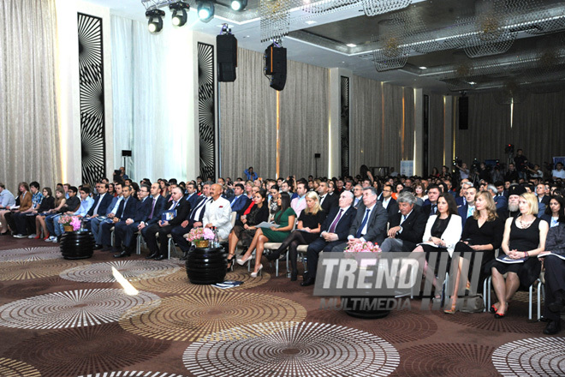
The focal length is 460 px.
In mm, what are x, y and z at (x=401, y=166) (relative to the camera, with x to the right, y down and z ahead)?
(6253, -1143, 24281)

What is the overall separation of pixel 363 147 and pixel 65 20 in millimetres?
13741

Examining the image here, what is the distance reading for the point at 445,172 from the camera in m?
19.9

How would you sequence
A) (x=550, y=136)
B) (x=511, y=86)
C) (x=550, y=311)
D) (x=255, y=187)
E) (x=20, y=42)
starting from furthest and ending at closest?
(x=550, y=136)
(x=511, y=86)
(x=20, y=42)
(x=255, y=187)
(x=550, y=311)

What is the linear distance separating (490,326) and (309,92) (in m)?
15.7

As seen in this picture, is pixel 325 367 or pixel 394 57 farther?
pixel 394 57

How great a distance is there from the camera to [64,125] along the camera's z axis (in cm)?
1245

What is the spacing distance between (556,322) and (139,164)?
12244 mm

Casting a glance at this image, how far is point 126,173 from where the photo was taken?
13.9 metres

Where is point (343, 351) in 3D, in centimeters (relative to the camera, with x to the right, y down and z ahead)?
(50, 133, 379)

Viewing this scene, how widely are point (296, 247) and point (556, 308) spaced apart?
3.07m

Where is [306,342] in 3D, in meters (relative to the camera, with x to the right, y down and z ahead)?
(0.21, 1.33, 4.02)

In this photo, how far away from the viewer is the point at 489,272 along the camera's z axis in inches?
188

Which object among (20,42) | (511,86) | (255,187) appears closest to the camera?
(255,187)

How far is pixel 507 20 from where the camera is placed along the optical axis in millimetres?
11070

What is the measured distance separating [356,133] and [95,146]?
1219 cm

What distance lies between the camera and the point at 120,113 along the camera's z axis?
537 inches

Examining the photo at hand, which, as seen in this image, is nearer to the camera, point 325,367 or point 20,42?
point 325,367

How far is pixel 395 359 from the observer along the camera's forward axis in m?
3.62

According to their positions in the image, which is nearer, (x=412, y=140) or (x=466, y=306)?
(x=466, y=306)

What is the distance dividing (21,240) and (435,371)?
9.42 m

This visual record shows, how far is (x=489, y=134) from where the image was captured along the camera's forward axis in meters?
27.0

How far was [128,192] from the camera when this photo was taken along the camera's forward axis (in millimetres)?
8703
